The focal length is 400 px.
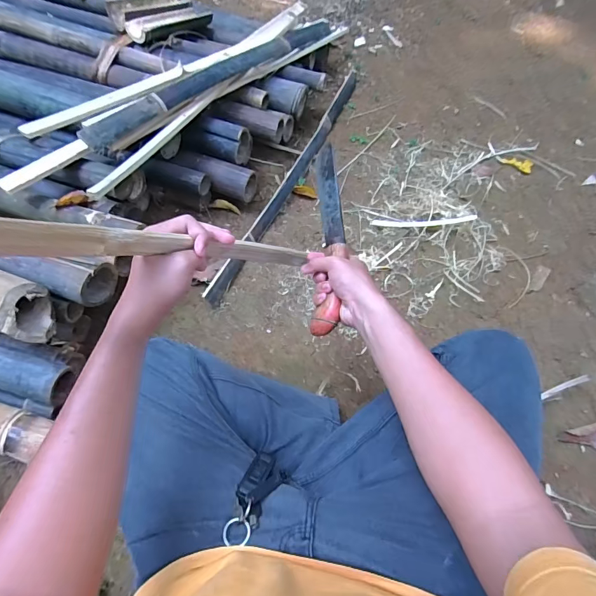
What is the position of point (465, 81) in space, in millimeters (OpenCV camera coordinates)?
(559, -722, 1322)

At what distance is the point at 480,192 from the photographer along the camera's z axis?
1067 mm

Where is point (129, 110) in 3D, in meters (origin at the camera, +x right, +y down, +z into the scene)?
(-0.339, -0.377, 0.795)

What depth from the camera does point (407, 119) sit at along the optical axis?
122.5 cm

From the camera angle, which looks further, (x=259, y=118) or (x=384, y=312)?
(x=259, y=118)

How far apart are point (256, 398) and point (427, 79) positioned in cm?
123.0

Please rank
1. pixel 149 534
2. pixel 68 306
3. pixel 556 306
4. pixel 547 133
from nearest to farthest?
pixel 149 534, pixel 68 306, pixel 556 306, pixel 547 133

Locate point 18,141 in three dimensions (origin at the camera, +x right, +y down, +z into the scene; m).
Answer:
(-0.580, -0.325, 0.823)

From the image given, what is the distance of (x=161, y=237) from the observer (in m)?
0.39

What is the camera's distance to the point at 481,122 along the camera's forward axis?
1218mm

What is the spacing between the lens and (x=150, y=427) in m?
0.58

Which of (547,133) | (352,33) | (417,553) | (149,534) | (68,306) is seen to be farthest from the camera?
(352,33)

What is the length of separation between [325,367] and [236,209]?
45.5 cm

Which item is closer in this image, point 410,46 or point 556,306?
point 556,306

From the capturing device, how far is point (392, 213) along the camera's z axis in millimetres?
1038

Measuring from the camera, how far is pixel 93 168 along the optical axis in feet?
2.68

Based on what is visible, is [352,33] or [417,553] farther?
[352,33]

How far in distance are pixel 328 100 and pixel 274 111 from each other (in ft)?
0.89

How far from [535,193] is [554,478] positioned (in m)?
0.73

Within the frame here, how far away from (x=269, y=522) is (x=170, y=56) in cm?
122.1

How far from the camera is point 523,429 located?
0.50m

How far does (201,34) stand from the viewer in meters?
1.24

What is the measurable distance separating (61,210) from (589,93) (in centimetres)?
154.5
